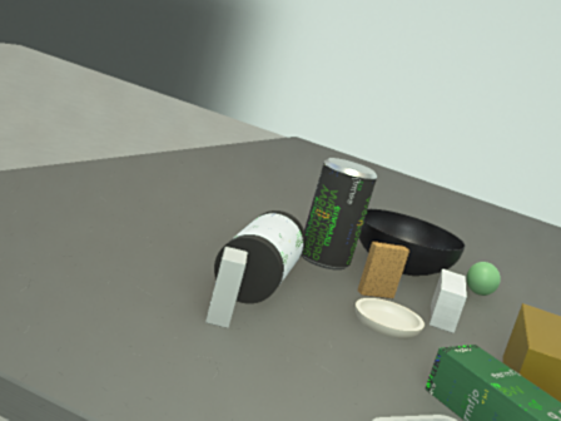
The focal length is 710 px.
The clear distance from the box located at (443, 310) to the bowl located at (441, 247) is 4.3 cm.
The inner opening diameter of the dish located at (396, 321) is 6.4 cm.
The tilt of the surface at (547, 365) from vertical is 0°.
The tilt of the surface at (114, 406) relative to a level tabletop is 0°.
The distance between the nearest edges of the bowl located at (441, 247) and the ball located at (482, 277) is 1.8 cm.
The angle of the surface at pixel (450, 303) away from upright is 0°.
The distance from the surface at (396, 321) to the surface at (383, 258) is 7.8 cm.
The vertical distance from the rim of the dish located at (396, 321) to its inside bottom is 0.9 cm.
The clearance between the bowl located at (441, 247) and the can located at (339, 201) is 1.5 cm.
